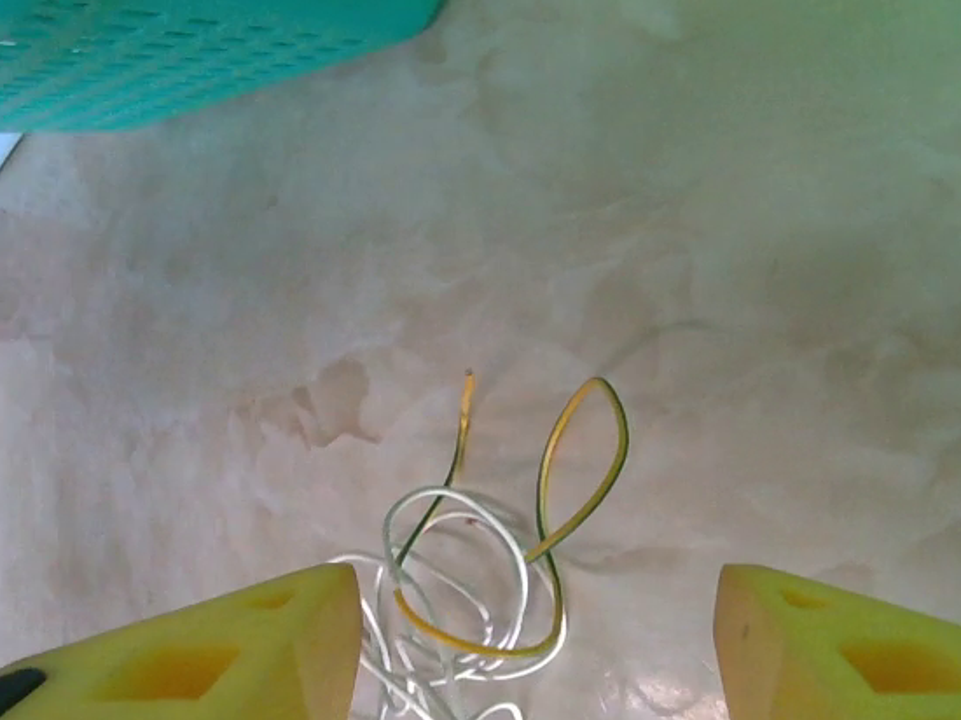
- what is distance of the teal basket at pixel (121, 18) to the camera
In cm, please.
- ~13.7 centimeters
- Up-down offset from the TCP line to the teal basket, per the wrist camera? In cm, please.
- 7.1 centimeters up
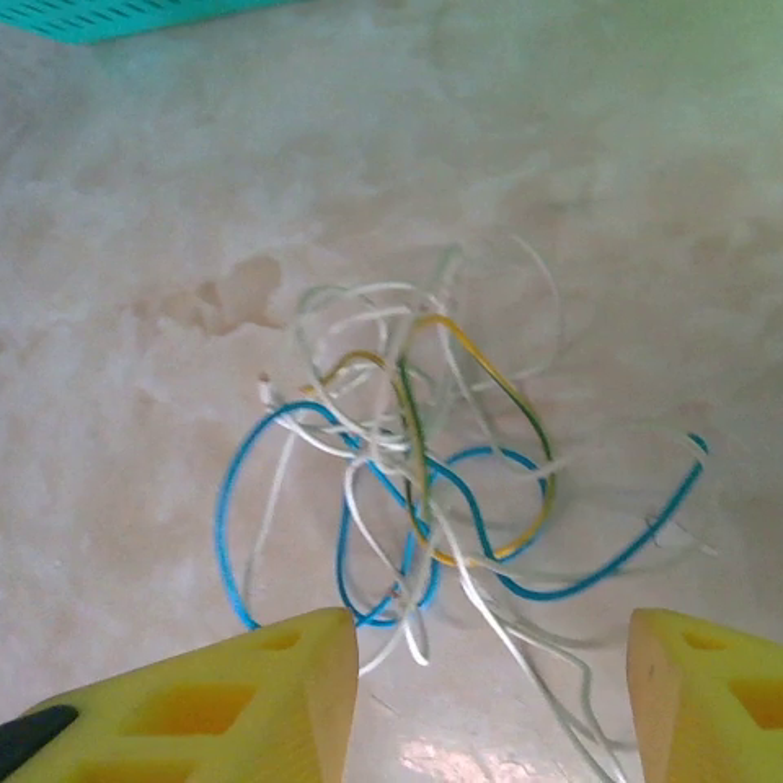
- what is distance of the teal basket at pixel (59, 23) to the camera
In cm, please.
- ~25.8 centimeters
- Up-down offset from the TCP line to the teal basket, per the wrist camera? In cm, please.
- 9.7 centimeters up
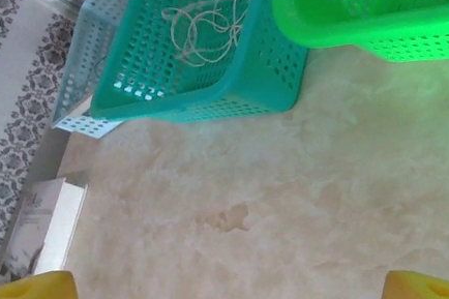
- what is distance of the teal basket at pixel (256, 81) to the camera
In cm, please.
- ~32.7 centimeters
